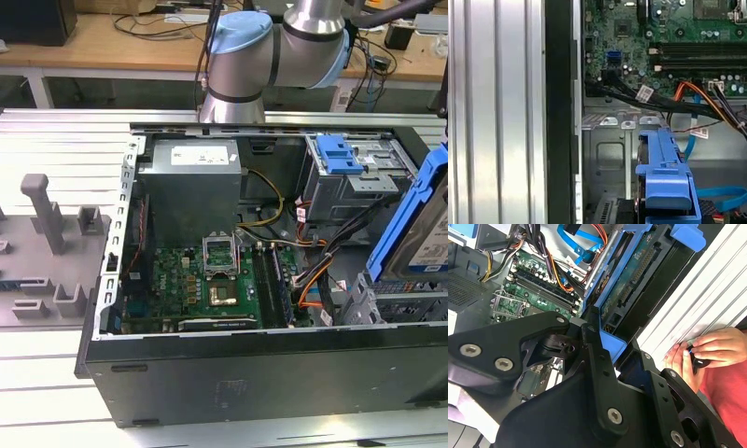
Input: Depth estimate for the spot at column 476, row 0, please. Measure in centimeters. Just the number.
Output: 45.0
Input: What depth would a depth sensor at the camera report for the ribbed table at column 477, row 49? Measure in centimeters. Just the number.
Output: 45.6
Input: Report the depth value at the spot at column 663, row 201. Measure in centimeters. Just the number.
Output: 12.7
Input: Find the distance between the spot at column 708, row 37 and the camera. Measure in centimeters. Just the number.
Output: 39.7
